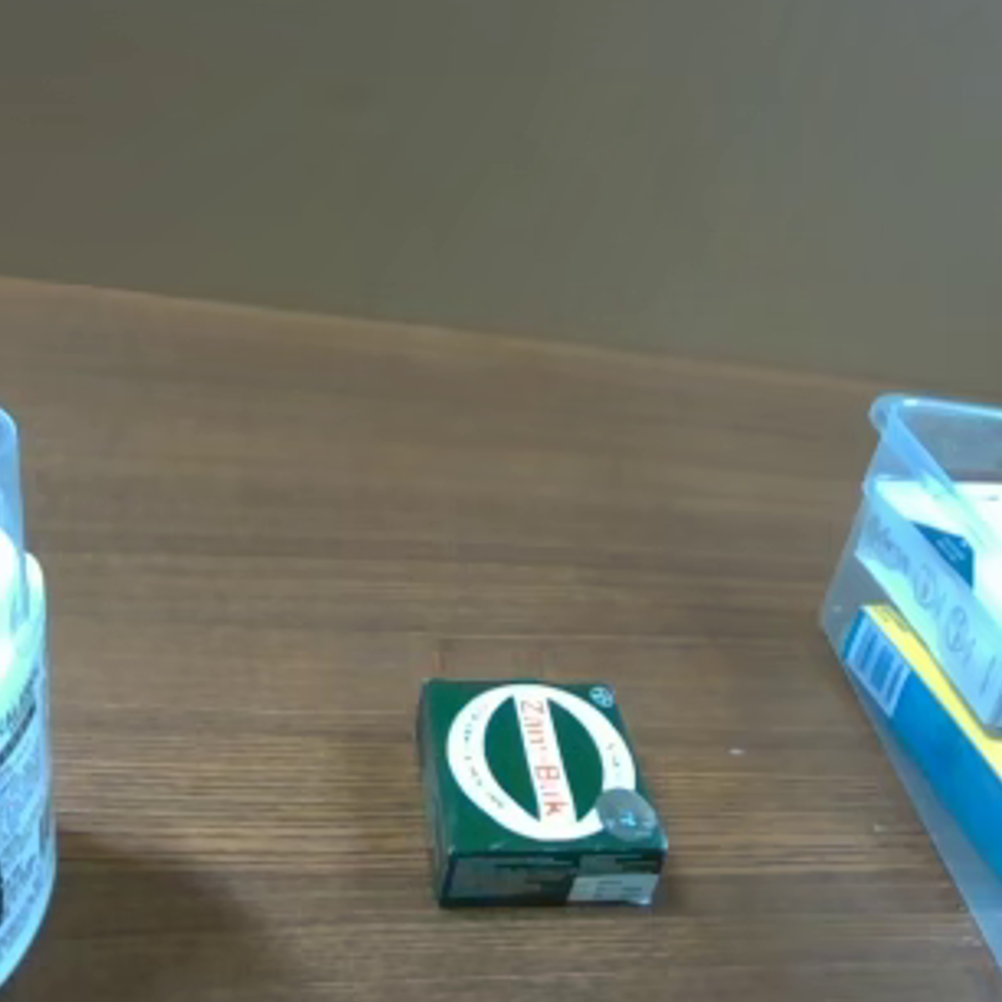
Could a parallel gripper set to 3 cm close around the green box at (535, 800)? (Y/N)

N.

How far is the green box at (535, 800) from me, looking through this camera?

The camera is 29.4 cm from the green box at (535, 800).

